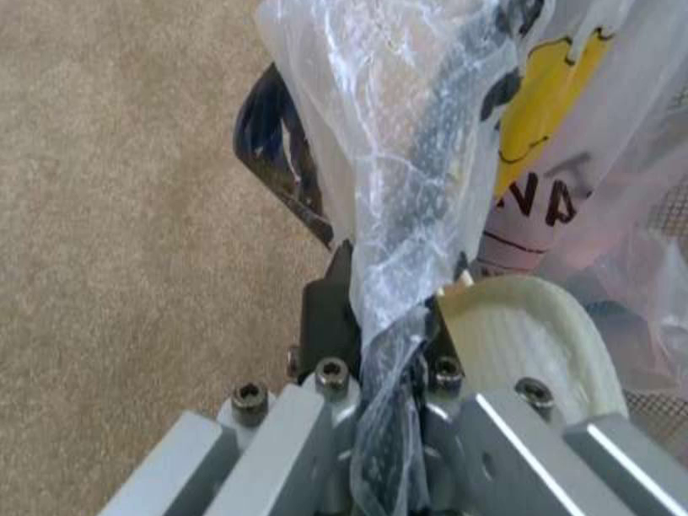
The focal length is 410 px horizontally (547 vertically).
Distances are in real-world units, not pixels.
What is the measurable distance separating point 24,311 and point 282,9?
14.66 inches

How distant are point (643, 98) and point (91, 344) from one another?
406 millimetres

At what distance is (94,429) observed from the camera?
330 mm

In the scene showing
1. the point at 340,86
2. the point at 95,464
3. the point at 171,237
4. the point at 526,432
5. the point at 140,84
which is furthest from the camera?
the point at 140,84

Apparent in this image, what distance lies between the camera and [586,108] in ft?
0.523

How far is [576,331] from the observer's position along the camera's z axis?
5.33 inches

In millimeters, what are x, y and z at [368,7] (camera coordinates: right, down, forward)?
(5, -44, 98)

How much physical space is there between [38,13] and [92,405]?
0.419m

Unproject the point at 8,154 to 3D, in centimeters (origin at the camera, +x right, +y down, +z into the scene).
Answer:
(-35.6, -8.2, 41.8)

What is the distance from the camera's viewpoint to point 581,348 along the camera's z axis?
0.132 metres

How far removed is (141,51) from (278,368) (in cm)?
37.7

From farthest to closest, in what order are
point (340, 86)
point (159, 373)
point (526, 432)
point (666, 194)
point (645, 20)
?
point (159, 373) > point (666, 194) > point (645, 20) > point (340, 86) > point (526, 432)

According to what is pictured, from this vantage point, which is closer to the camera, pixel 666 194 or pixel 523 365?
pixel 523 365

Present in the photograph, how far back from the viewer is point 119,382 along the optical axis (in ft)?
1.154

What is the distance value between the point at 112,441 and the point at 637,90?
0.381 metres

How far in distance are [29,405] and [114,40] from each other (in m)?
0.375

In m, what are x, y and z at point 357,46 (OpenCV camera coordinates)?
(0.003, -0.037, 0.097)

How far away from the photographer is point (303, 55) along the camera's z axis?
0.107m

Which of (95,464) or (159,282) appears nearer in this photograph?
(95,464)

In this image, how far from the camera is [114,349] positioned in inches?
14.30

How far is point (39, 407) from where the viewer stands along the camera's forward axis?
325mm

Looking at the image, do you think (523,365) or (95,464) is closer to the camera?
(523,365)

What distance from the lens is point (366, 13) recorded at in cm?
9.8
